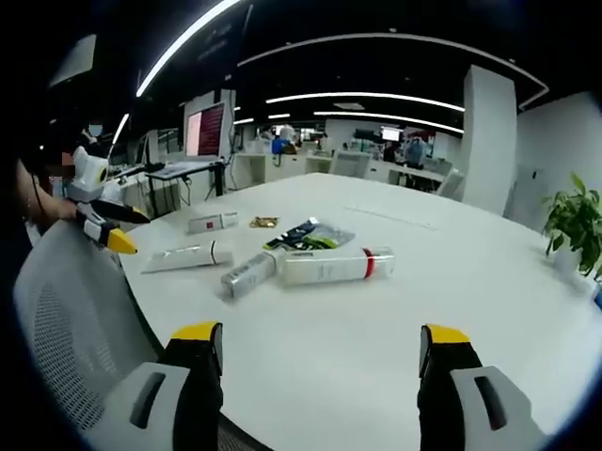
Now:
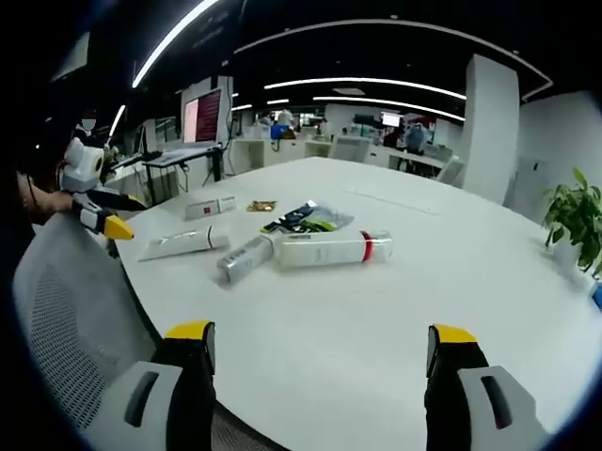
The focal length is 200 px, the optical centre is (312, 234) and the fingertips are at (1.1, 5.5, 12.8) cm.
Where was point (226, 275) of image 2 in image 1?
[230, 291]
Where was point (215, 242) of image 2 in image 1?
[219, 258]
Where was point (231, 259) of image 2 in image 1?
[235, 275]
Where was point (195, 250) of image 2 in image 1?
[198, 264]
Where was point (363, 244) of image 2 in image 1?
[365, 261]
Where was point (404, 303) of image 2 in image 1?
[405, 318]
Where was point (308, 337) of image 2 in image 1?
[311, 352]
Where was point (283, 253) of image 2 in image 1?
[286, 270]
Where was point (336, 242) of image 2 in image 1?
[338, 259]
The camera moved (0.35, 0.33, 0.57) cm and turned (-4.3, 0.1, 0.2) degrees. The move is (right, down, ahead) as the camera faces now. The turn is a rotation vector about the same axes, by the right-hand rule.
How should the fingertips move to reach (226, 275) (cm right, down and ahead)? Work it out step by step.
In image 1: (230, 291)
Lens distortion: small
Corrected for the turn = (230, 291) rotated by (4.3, -0.1, -0.2) degrees = (231, 275)
Shift in x = 231 − 226 = 5 px, too small to triangulate
Depth by eye ≈ 23.2 cm
Right of the camera ≈ -11.0 cm
Down from the camera ≈ 5.2 cm
Offset = (right, down, depth) − fingertips = (-11.0, 5.2, 23.2) − (1.1, 5.5, 12.8) = (-12.1, -0.3, 10.4) cm
Would closing now pinch that exact spot? no
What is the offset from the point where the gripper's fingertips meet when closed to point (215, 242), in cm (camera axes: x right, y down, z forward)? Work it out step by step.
In image 1: (219, 258)
Lens distortion: small
Corrected for the turn = (219, 258) rotated by (4.3, -0.1, -0.2) degrees = (219, 243)
Shift in x = 219 − 215 = 4 px, too small to triangulate
Depth by eye ≈ 29.6 cm
Right of the camera ≈ -15.7 cm
Down from the camera ≈ 1.3 cm
Offset = (right, down, depth) − fingertips = (-15.7, 1.3, 29.6) − (1.1, 5.5, 12.8) = (-16.8, -4.2, 16.8) cm
Would closing now pinch that exact spot? no
